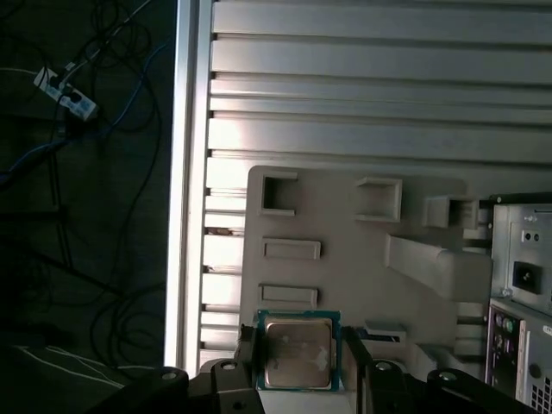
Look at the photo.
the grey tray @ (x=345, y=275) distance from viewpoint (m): 0.34
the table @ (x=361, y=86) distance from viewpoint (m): 0.35
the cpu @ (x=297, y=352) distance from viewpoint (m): 0.15
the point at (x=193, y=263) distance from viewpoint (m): 0.35
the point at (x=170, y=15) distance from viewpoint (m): 1.19
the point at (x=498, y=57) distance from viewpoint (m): 0.34
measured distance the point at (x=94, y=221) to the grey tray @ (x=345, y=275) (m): 1.12
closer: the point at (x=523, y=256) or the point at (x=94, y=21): point at (x=523, y=256)
